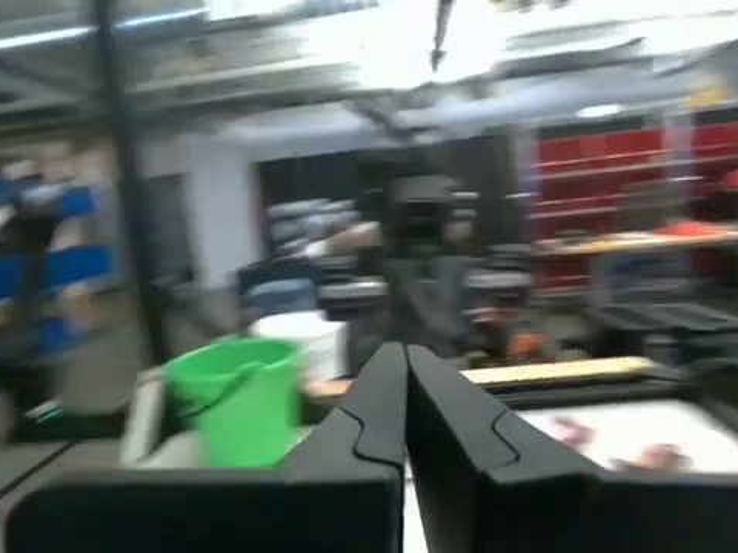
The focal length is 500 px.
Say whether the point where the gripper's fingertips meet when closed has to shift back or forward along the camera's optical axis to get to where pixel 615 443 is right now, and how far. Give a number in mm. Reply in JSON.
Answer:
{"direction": "forward", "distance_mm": 464}

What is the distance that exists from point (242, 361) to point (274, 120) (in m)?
3.388

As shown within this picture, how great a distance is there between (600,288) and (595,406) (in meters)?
3.008

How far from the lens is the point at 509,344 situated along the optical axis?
198.3 centimetres

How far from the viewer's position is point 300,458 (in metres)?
0.060

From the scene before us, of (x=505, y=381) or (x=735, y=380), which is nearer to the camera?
(x=735, y=380)

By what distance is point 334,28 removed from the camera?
3575 millimetres

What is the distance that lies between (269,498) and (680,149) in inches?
163.26

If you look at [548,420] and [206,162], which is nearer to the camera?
[548,420]

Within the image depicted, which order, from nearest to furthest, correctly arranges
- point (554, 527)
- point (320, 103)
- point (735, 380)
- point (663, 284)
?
point (554, 527)
point (735, 380)
point (663, 284)
point (320, 103)

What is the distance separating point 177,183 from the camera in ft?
12.423

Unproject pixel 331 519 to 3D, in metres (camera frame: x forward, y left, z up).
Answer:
(0.036, 0.003, -0.018)

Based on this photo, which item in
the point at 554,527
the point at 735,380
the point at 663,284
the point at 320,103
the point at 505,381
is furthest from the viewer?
the point at 320,103

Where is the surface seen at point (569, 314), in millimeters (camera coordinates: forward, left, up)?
(3465, -1375, -258)

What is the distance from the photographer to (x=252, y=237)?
3762 mm

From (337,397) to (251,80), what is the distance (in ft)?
11.429

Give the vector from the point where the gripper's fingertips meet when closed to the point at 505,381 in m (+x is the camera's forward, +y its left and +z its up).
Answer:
(0.655, -0.198, -0.140)

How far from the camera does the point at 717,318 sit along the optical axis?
193.2cm

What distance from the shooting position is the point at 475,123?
3.627m

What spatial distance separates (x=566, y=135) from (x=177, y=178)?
286.1cm

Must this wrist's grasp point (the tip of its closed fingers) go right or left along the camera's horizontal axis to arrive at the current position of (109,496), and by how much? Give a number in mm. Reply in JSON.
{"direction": "left", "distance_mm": 26}

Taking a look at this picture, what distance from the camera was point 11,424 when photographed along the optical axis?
759 millimetres

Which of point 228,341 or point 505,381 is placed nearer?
point 228,341

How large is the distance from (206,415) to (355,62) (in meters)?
3.501

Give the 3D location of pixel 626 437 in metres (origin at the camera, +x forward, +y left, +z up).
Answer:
(0.582, -0.297, -0.186)

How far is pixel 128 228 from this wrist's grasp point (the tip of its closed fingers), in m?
0.673

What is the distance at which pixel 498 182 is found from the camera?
3.358 metres
